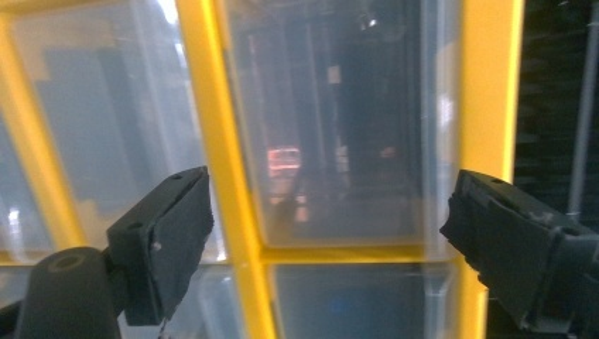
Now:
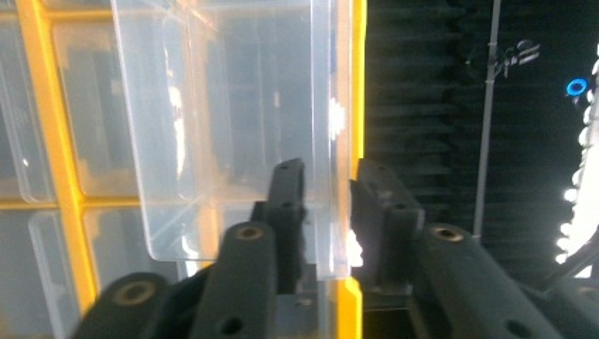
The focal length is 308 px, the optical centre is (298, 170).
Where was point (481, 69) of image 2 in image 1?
[581, 11]
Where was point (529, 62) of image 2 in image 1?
out of view
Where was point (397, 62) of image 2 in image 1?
hidden
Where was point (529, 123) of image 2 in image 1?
out of view
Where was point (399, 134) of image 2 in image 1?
hidden
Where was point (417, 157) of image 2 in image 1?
hidden
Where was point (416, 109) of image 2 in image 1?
hidden
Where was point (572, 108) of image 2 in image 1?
out of view
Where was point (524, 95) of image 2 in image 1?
out of view
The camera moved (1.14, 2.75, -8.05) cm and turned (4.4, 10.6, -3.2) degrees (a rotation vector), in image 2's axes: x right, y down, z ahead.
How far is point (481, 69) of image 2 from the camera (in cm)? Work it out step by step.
Same point in image 1: (581, 11)
Lens distortion: small
Corrected for the turn = (581, 11) rotated by (-4.4, -10.6, 3.2) degrees = (490, 70)
Parallax in x = 490 - 481 = 9 px, too small to triangulate
Depth by eye: about 209.0 cm
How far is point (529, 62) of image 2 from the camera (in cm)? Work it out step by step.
Same point in image 1: out of view, so can't triangulate
Depth by eye: about 213.3 cm
